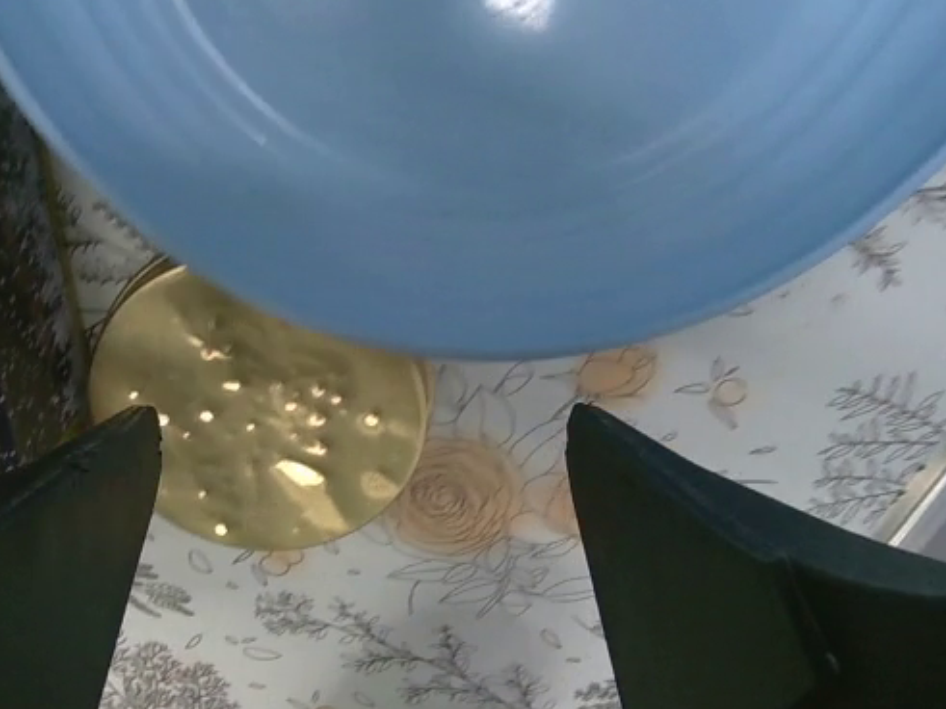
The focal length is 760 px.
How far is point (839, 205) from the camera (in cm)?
14.6
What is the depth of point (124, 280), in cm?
18.1
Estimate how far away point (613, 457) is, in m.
0.121
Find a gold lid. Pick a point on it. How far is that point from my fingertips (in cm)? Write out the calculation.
Where the fingertips would meet: at (363, 424), depth ≈ 14.9 cm
Gold lid: at (289, 424), depth ≈ 18.8 cm
Forward = object depth − fingertip depth = 18.8 − 14.9 = 3.9 cm
Right of the fingertips ≈ -1.9 cm
Down from the fingertips ≈ 0.5 cm
Total distance = √(forward² + right² + down²) = √(3.9² + (-1.9)² + 0.5²) = 4.4 cm
